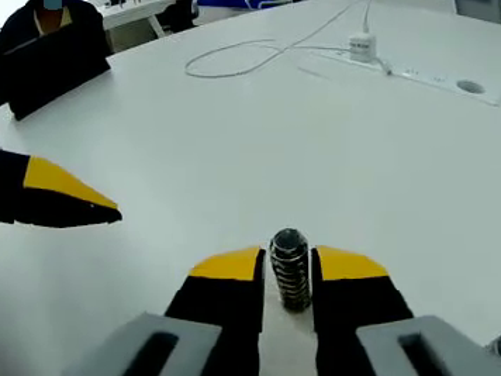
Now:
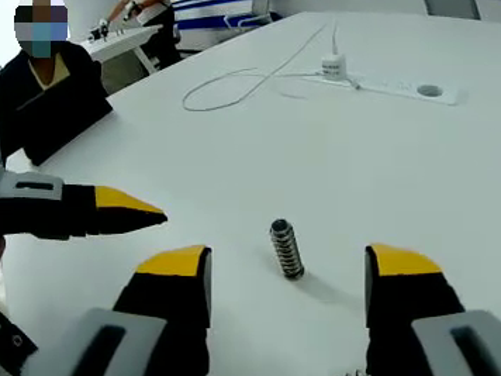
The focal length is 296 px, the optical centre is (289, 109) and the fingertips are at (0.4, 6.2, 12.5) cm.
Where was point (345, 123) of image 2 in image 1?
[372, 108]
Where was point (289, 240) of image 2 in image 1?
[299, 262]
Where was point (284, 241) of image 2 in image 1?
[292, 263]
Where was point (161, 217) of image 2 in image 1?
[112, 212]
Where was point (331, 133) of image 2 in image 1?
[355, 117]
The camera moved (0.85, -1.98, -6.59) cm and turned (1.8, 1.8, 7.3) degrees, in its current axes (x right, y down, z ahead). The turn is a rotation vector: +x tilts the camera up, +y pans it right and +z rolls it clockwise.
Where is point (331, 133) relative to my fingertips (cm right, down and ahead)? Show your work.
Match in image 1: (355, 117)
Lens distortion: too large to triangulate
Depth ≈ 36.6 cm
Right of the camera = (x − centre x) × depth / focal length = (331 − 289) × 36.6 / 296 = 5.2 cm
Down from the camera = (y − centre y) × depth / focal length = (133 − 109) × 36.6 / 296 = 3.0 cm
From the fingertips = (right, down, depth) − fingertips = (5.2, 3.0, 36.6) − (0.4, 6.2, 12.5) = (4.8, -3.2, 24.1) cm
Between the fingers? no
